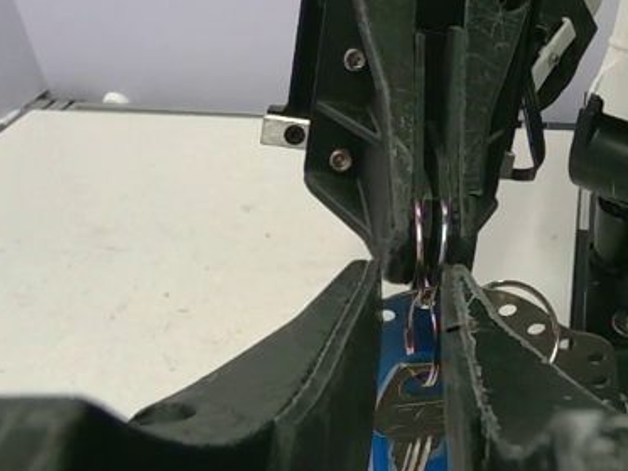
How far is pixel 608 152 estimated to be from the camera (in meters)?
0.490

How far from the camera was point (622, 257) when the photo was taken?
54.6 cm

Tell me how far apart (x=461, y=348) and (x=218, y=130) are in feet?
2.686

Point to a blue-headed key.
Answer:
(412, 399)

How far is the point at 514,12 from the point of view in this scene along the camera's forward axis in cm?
18.0

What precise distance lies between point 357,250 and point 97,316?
0.735 feet

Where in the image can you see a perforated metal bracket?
(554,330)

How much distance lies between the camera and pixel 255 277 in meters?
0.654

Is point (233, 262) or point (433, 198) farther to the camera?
point (233, 262)

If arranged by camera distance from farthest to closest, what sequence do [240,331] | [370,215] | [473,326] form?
[240,331] > [370,215] > [473,326]

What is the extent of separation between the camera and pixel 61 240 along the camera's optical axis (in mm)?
749

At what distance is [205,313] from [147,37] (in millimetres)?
486

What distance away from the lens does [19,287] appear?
699mm

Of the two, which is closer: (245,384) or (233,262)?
(245,384)

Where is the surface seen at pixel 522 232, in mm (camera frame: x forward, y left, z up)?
(642, -189, 3)

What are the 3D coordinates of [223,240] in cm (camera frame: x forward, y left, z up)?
(70.6, 8.1, -0.4)

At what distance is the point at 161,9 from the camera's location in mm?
940

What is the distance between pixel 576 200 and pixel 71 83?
2.376ft

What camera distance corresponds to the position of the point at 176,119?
92.9 cm

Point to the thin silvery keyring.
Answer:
[429, 237]
